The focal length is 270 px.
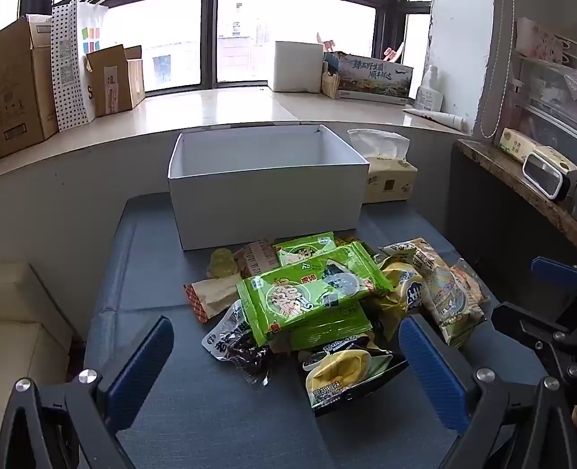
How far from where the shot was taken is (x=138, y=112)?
0.624 metres

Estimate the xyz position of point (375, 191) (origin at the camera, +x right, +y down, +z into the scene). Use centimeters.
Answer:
(16.9, -8.3, 50.9)

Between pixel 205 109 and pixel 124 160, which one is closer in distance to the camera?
pixel 124 160

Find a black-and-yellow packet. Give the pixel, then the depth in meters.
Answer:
(346, 375), 0.209 meters

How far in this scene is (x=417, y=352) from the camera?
0.092m

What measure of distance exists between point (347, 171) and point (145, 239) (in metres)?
0.338

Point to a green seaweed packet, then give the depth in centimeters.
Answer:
(306, 294), 26.0 centimeters

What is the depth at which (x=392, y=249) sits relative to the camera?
0.364 metres

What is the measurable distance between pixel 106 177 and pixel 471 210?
1.136m

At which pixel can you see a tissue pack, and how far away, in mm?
[389, 178], 500 mm

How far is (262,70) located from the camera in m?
0.943

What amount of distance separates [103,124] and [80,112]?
12.6cm

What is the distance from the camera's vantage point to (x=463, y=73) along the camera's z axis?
616 mm

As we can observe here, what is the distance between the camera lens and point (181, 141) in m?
0.460

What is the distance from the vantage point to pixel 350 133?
49.1cm

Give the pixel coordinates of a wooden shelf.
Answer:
[529,192]

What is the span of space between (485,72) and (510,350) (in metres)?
0.731

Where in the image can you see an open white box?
(267, 185)

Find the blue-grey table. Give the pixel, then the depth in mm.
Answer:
(223, 442), 193 mm

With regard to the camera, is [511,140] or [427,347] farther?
[511,140]

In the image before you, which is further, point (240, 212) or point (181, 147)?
point (181, 147)

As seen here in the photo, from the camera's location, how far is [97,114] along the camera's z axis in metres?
0.629

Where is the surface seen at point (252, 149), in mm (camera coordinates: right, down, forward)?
(-72, -171, 530)
